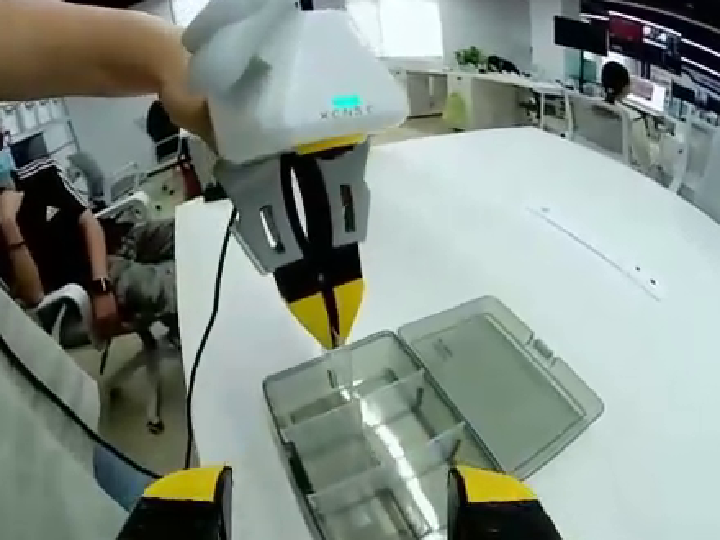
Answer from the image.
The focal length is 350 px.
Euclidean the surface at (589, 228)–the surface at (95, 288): 119.4 centimeters
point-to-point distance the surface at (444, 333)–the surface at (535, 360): 9.2 centimeters
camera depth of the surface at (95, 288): 78.3 centimeters
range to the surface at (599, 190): 63.6 centimeters
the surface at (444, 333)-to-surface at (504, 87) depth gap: 325.0 centimeters
